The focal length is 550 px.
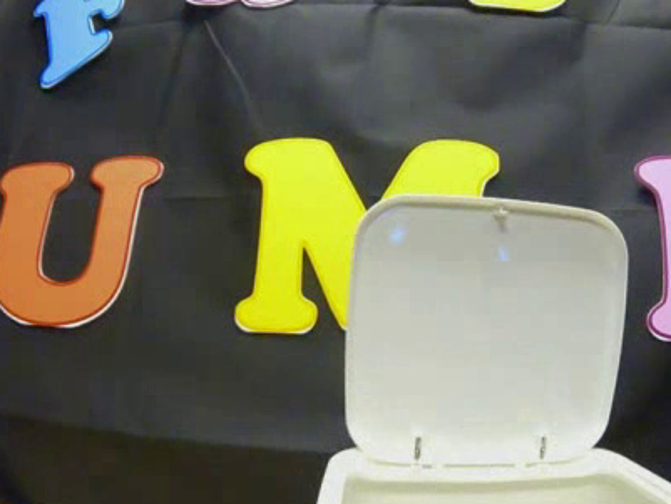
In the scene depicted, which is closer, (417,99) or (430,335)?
(430,335)

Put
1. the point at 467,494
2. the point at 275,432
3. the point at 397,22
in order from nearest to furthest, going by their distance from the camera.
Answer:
the point at 467,494 → the point at 275,432 → the point at 397,22

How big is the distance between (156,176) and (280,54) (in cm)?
26.5

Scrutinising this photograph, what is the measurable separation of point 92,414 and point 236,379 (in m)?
0.213

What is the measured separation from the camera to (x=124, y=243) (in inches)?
27.74

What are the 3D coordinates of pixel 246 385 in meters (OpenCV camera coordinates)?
(-0.111, 0.179, 0.622)

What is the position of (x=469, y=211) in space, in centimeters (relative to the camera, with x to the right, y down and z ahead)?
(7.8, -2.8, 31.0)

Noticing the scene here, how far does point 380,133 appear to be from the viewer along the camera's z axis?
0.699 m

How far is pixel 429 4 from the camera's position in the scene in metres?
0.741

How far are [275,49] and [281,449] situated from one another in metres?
0.626

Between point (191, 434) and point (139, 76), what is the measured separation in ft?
1.982

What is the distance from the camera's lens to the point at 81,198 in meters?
0.732

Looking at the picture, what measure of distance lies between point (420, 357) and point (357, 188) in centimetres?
41.2

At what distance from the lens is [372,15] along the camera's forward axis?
29.43 inches

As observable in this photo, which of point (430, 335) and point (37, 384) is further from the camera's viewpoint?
point (37, 384)

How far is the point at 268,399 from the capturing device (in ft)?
2.008

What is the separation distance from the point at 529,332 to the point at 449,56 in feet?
1.848

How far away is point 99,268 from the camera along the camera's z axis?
27.39 inches

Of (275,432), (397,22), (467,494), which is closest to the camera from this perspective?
(467,494)

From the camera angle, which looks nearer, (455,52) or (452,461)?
(452,461)

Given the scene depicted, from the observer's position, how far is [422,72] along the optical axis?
0.717m

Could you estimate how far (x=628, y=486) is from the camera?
0.248m

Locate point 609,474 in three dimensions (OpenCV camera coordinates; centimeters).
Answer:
(16.7, 15.2, 26.8)
